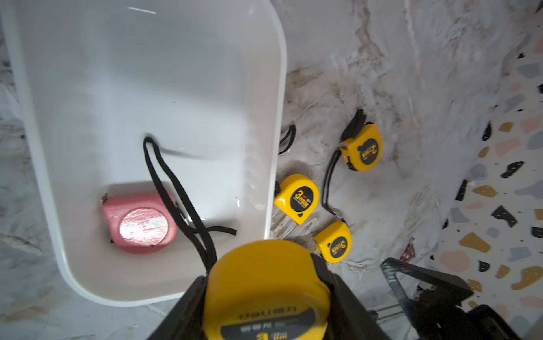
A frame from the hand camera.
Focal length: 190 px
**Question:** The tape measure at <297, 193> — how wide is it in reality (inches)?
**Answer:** 2.3 in

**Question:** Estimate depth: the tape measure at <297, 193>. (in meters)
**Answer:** 0.244 m

